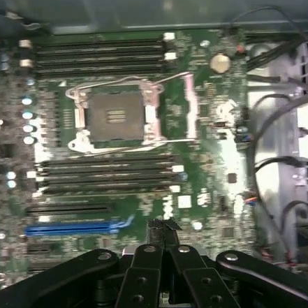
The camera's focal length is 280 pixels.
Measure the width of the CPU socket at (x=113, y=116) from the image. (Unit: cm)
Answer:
8.7 cm
